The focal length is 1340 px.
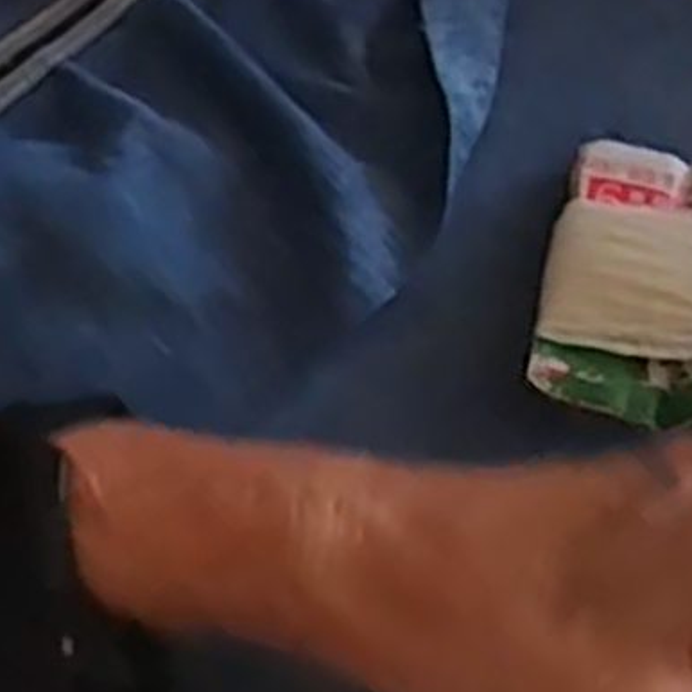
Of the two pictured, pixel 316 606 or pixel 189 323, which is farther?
pixel 189 323

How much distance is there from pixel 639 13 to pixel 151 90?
0.18 meters

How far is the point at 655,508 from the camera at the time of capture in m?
0.24

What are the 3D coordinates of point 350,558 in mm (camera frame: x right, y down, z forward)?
(1, 39, 244)

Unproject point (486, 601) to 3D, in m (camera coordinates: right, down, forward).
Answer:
(0.025, 0.045, 0.235)

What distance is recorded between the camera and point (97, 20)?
504 millimetres

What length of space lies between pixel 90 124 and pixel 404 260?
12.0 centimetres

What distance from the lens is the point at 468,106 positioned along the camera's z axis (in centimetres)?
46.8

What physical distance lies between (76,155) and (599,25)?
199mm

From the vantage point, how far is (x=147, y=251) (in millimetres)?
437

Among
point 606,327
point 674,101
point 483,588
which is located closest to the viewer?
point 483,588

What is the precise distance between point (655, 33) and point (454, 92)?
0.09m

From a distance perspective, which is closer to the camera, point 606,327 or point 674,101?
point 606,327

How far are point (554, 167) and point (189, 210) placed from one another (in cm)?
12.6

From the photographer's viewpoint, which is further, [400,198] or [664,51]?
[664,51]

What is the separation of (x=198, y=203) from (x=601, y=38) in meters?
0.17

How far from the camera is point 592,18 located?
507 millimetres

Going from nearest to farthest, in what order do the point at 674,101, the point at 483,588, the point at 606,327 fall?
the point at 483,588 → the point at 606,327 → the point at 674,101

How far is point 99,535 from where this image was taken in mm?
256

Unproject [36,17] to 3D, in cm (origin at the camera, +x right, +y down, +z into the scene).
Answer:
(-11.5, -12.2, 50.5)

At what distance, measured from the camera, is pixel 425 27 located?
489 mm

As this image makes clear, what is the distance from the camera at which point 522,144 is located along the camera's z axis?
46.9 cm

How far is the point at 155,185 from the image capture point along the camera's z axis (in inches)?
17.64
